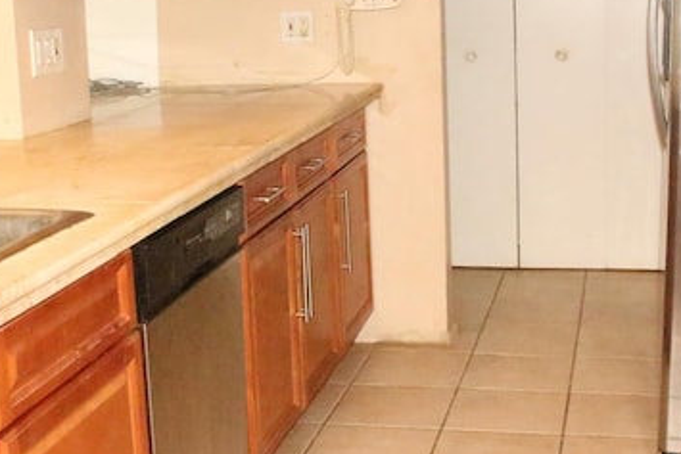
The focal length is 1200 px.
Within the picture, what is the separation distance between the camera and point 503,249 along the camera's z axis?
4.87 metres

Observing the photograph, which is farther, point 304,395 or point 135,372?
point 304,395

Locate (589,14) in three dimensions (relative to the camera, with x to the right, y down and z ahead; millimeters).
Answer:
(959, -818, 4574)

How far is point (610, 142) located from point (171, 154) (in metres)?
2.53

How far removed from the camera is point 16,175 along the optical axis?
7.89 feet

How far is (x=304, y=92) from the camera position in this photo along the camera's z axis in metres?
3.69

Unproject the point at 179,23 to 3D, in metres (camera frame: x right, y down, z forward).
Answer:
(-0.53, -0.67, 3.91)

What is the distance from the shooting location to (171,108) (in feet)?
11.2

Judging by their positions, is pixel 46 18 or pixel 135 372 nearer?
pixel 135 372

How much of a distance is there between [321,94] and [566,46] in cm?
140

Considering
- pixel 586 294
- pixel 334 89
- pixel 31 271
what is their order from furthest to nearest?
pixel 586 294 > pixel 334 89 > pixel 31 271

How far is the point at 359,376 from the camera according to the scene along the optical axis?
3754 millimetres

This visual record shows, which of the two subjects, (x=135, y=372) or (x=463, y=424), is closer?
(x=135, y=372)

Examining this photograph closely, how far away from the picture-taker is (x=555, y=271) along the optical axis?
482 cm

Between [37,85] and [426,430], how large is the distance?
1.39 metres

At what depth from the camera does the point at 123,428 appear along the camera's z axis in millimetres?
2022

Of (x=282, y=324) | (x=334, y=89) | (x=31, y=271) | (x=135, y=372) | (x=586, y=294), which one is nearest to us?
(x=31, y=271)

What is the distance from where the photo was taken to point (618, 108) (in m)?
4.64

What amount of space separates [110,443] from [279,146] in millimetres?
1019

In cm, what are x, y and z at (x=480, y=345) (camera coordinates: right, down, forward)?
(46, 39, 398)

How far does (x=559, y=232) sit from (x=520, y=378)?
1262mm

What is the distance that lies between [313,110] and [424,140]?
672mm

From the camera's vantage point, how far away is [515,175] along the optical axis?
479 cm
